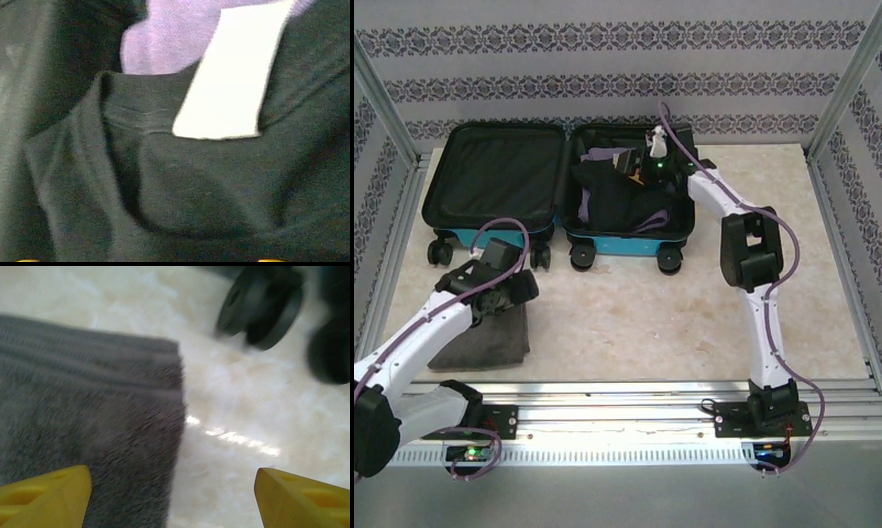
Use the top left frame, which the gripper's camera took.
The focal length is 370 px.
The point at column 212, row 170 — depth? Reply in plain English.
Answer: Estimated at 4 inches.
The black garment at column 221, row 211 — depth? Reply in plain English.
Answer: Estimated at 4 inches.
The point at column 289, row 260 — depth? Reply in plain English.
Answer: Estimated at 4 inches.
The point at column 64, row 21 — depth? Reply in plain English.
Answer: Estimated at 8 inches.
